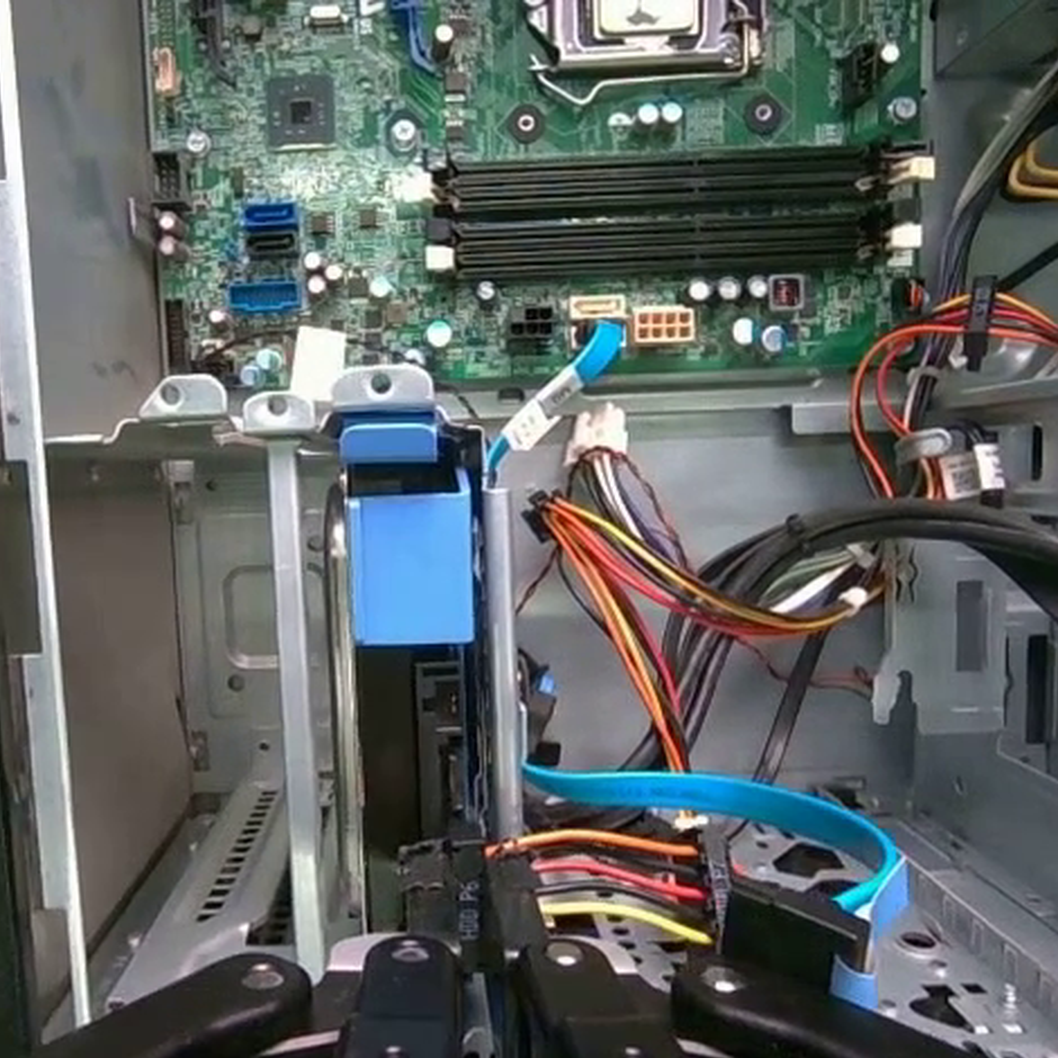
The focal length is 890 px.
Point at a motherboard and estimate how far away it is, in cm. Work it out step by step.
Pixel: (446, 181)
Edge pixels: (156, 193), (919, 193)
Size in pixels = 919 - 156 = 763 px
Real size ≈ 24.6 cm
Distance = focal length × real size / size in pixels = 890 × 24.6 / 763 = 28.7 cm
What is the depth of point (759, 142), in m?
0.29
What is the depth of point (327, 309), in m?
0.30
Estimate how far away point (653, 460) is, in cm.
31.2
